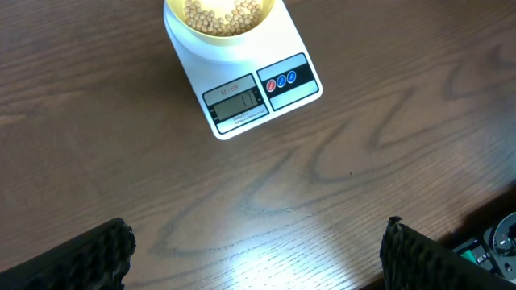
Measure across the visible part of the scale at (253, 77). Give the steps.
Real size ≈ 15.0 cm
Edges: (187, 74), (294, 26)
Size in the image = √((294 - 187)² + (74 - 26)²) = 117 px
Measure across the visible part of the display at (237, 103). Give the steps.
Real size ≈ 5.2 cm
Edges: (217, 113), (255, 96)
Size in the image = √((255 - 217)² + (113 - 96)²) = 42 px
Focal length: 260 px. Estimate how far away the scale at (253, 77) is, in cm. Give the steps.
Distance from the camera = focal length × real size / size in the image = 260 × 15.0 / 117 = 33.3 cm
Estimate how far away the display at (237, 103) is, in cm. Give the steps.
Distance from the camera = focal length × real size / size in the image = 260 × 5.2 / 42 = 32.2 cm
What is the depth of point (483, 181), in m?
0.366
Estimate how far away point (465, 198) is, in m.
0.360
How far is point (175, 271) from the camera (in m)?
0.311
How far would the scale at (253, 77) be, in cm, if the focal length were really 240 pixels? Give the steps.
Distance from the camera = focal length × real size / size in the image = 240 × 15.0 / 117 = 30.8 cm
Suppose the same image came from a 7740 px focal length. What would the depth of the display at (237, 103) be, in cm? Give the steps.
Distance from the camera = focal length × real size / size in the image = 7740 × 5.2 / 42 = 958.3 cm
